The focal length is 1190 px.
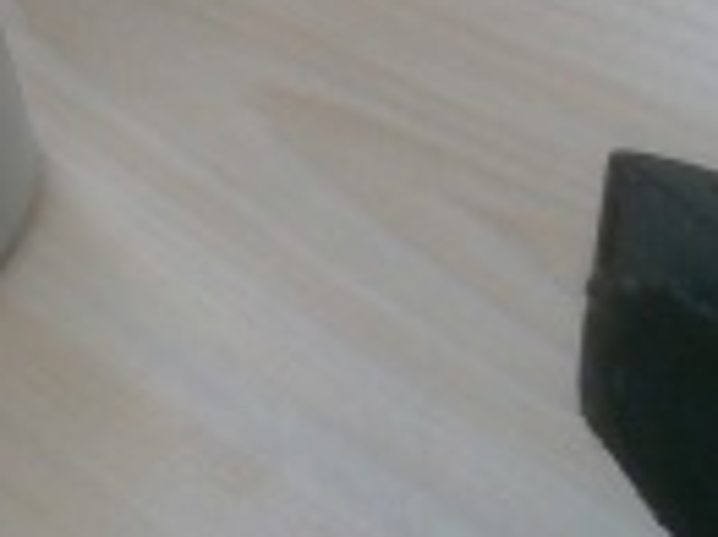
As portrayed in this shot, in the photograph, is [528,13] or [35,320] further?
[528,13]

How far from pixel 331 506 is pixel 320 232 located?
0.169 ft

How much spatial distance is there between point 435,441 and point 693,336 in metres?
0.113

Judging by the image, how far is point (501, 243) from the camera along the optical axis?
220 millimetres

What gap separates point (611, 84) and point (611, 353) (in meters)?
0.147

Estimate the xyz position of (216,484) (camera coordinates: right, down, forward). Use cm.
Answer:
(-2.3, 3.5, 19.5)

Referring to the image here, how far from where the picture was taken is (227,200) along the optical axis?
225 millimetres

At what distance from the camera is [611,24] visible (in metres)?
0.247

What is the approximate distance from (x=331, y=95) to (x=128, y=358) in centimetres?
6.9

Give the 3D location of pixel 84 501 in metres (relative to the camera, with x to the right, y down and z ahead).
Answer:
(-0.045, 0.038, 0.193)

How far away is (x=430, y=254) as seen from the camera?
219 millimetres

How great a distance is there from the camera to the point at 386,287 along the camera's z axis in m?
0.215

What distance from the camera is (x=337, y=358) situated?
0.680 ft

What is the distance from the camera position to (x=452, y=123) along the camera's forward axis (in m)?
0.234

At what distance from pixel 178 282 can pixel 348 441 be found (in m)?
0.042

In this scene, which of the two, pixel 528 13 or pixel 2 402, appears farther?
pixel 528 13

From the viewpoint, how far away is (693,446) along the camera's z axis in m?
0.092

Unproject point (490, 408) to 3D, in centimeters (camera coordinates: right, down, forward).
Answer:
(2.0, 2.2, 20.3)

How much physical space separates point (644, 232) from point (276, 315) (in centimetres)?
12.0

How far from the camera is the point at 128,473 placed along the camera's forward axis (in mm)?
195
